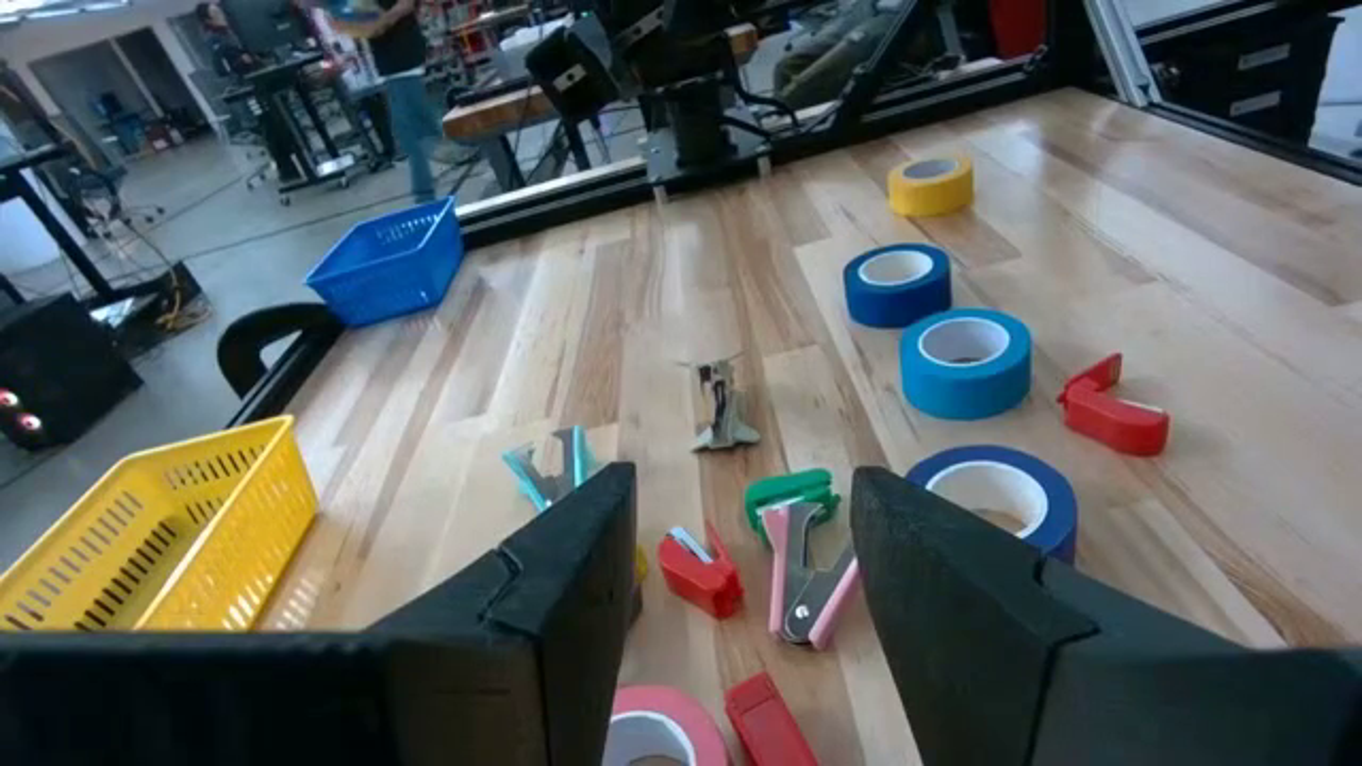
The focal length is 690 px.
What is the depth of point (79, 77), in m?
4.348
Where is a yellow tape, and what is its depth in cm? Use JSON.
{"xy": [928, 181], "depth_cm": 50.7}
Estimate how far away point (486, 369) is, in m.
0.499
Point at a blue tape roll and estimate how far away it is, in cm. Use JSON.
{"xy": [986, 477], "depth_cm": 26.7}
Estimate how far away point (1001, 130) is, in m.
0.623
